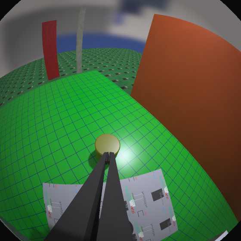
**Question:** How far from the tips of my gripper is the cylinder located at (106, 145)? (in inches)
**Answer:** 1.0

